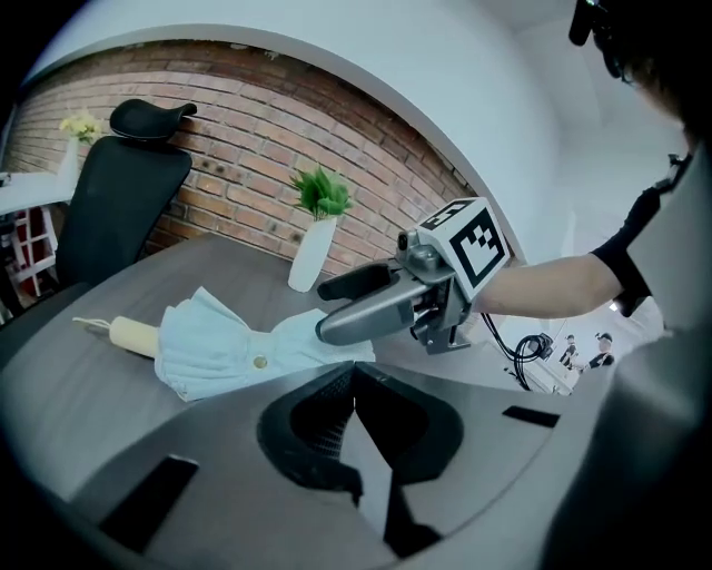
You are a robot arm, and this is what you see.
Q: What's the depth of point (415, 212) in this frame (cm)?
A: 70.0 cm.
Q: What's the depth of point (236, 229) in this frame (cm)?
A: 51.2 cm.
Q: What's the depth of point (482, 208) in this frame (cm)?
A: 11.3 cm.
